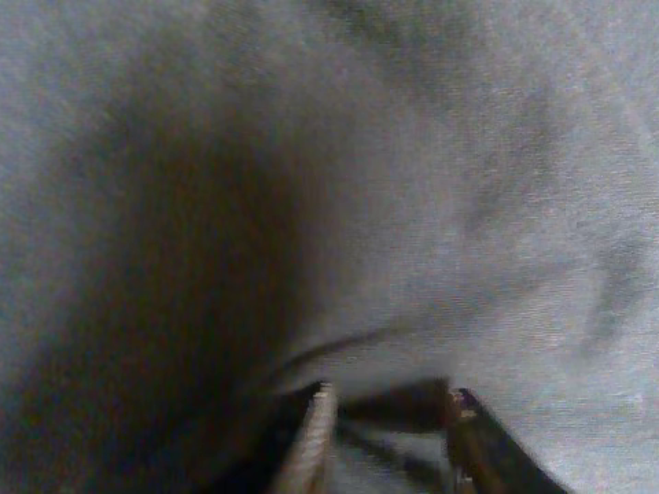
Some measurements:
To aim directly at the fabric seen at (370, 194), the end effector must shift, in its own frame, up.
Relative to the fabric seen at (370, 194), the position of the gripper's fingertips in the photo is lower.
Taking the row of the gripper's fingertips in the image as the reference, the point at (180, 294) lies above it.
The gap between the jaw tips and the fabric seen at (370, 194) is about 5 centimetres.
